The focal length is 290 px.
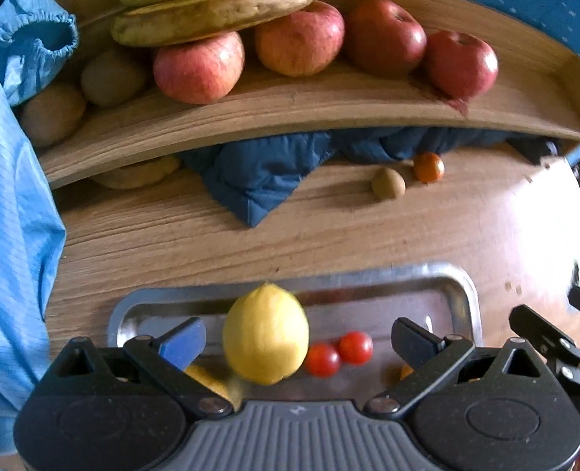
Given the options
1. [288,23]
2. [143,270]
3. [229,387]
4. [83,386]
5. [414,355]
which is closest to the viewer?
[83,386]

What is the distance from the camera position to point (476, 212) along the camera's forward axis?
25.4cm

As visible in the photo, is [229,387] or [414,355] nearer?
[414,355]

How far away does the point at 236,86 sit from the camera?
0.20 meters

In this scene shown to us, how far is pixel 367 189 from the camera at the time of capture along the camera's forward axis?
25.6cm

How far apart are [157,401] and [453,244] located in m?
0.27

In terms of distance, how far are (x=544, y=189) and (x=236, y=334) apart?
0.40 meters

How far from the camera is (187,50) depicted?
147 millimetres

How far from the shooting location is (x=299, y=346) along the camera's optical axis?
171 mm

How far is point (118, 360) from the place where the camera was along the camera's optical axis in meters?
0.08

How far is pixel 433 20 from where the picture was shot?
204mm

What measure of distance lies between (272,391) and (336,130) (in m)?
0.21

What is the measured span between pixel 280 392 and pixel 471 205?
0.25m

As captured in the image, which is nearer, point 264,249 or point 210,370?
point 210,370

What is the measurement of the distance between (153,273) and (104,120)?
0.14 m

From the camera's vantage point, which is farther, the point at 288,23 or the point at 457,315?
the point at 457,315

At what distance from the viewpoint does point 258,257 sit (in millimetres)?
233

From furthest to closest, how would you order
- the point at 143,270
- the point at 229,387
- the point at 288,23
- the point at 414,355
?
the point at 143,270 > the point at 229,387 > the point at 288,23 > the point at 414,355

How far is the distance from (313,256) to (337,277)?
0.099ft

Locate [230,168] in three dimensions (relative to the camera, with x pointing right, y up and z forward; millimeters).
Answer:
(-46, 53, 218)

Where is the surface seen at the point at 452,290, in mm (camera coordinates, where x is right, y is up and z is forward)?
(141, -46, 220)

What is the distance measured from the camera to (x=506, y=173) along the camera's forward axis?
0.27 m

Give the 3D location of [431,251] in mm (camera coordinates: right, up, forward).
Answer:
(127, -14, 239)
